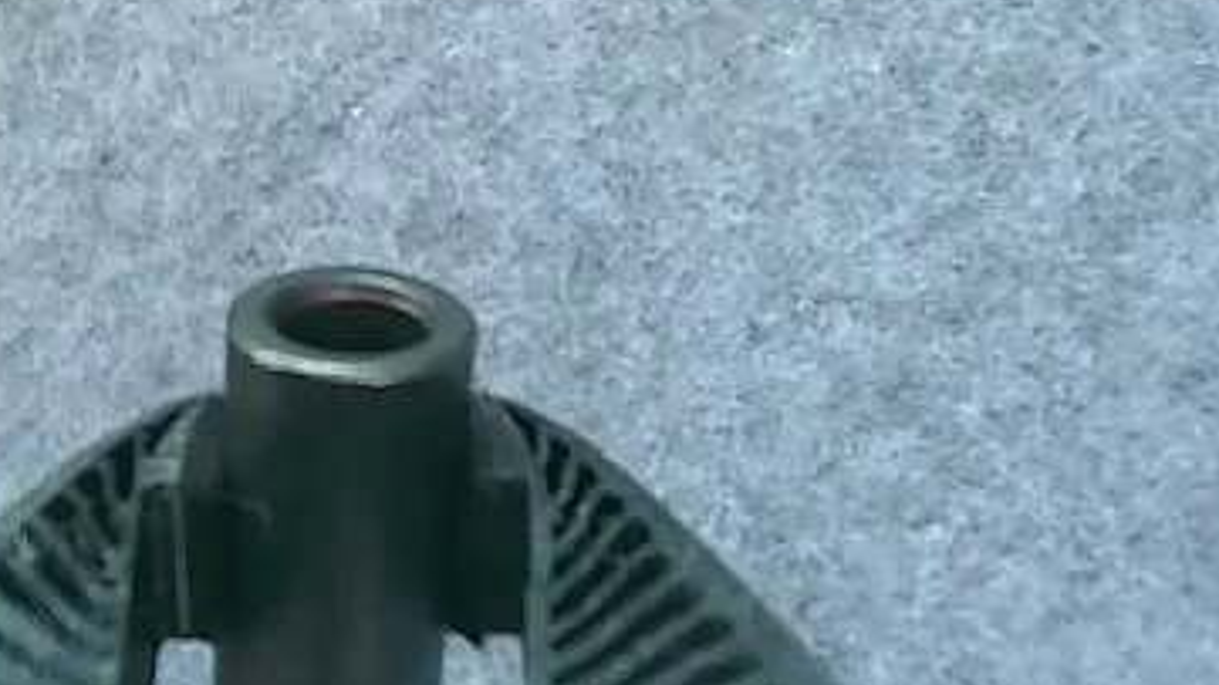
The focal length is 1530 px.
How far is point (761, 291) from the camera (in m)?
0.183
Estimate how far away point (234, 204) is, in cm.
21.0
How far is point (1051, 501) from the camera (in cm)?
16.5
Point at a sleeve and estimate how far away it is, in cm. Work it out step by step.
Position in the image: (342, 524)
Endpoints: (179, 524), (473, 518)
Span in the image = √((473 − 179)² + (524 − 518)²) = 294 px
True span ≈ 2.2 cm
Depth = focal length × true span / span in the image = 1530 × 2.2 / 294 = 11.4 cm
